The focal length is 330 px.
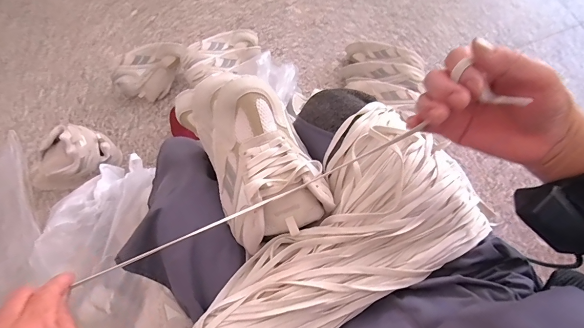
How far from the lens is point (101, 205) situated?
624 mm

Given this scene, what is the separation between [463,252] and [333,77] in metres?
0.709

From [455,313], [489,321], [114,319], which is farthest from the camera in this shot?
[114,319]

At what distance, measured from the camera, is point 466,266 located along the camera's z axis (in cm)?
35.1

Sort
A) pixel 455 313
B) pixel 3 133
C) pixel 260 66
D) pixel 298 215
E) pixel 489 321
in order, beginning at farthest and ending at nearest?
pixel 3 133
pixel 260 66
pixel 298 215
pixel 455 313
pixel 489 321

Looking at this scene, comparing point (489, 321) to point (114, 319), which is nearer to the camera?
point (489, 321)

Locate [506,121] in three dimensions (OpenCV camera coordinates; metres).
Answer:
(0.177, -0.035, 0.271)

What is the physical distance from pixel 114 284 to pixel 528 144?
637 millimetres

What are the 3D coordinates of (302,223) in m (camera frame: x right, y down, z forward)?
(0.013, 0.070, 0.380)

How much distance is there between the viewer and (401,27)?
104.6 cm

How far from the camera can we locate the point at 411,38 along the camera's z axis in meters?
1.031

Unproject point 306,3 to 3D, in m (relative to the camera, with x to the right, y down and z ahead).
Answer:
(0.049, -0.526, 1.072)

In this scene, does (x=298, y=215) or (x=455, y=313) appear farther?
(x=298, y=215)

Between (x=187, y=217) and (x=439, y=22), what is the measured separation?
3.391 feet

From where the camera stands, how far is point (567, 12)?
3.582 ft

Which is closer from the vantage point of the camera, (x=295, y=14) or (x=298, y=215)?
(x=298, y=215)

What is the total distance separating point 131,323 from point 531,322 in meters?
0.590

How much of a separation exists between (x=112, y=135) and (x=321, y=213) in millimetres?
739

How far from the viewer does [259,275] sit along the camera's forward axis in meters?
0.361

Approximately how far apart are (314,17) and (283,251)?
0.887 meters

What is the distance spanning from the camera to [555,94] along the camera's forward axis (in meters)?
0.241

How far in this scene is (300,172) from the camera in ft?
1.203

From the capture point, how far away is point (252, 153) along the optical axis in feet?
1.228
